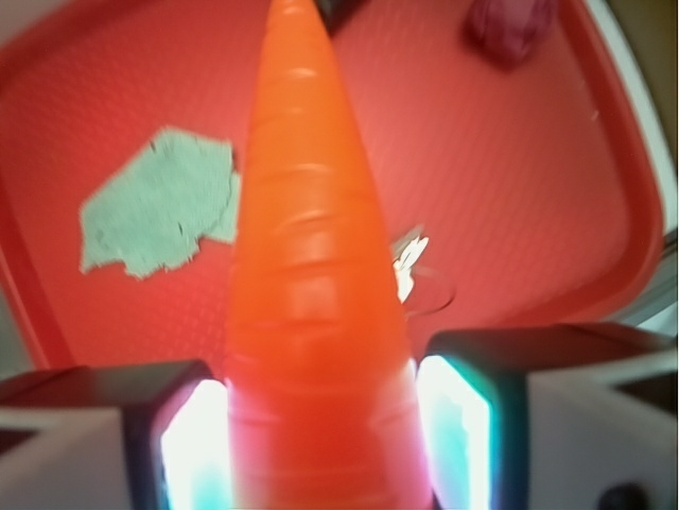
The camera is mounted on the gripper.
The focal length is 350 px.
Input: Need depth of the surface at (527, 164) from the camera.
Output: ~21.6cm
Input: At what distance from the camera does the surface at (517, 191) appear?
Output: ~21.7cm
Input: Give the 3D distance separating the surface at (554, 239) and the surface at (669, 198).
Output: ~11.5cm
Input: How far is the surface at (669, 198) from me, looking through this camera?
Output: ~23.3cm
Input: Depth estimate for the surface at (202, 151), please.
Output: ~20.4cm
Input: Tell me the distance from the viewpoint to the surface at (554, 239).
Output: ~21.9cm
